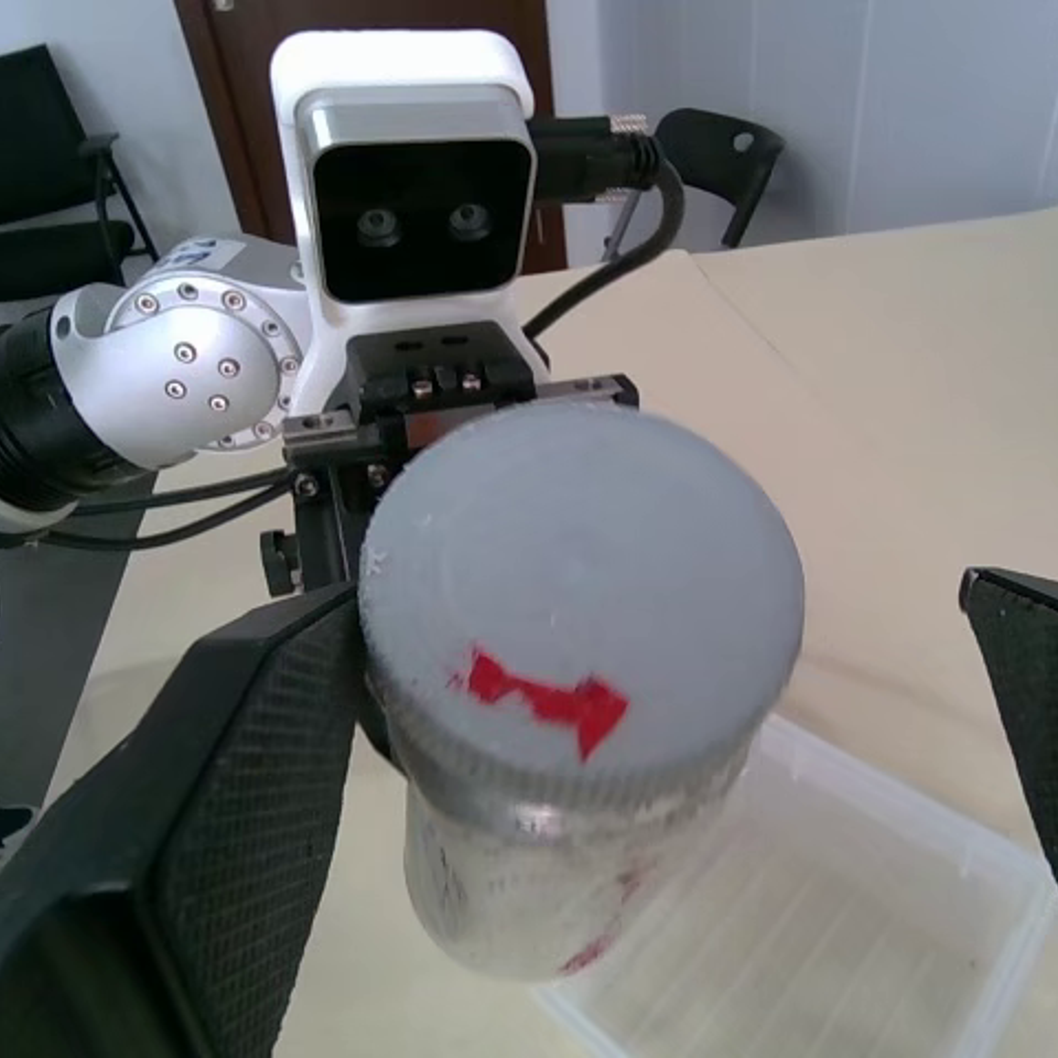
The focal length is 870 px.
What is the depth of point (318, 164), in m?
0.148
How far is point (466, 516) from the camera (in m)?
0.095
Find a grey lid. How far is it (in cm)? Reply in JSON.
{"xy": [580, 549], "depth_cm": 9.3}
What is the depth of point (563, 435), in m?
0.104
